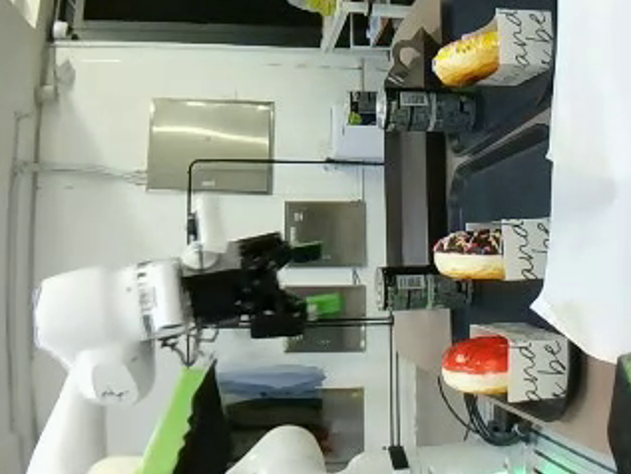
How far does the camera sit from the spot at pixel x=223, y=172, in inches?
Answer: 175.8 inches.
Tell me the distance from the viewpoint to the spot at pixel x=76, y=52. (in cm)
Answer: 435.7 centimetres.
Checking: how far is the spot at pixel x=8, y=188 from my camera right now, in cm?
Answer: It's 403.4 centimetres away.
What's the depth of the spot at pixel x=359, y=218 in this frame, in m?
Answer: Estimated at 4.538 metres.
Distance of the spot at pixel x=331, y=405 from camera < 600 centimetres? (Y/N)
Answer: Y
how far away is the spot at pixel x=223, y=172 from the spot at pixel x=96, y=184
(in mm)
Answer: Around 808 millimetres.
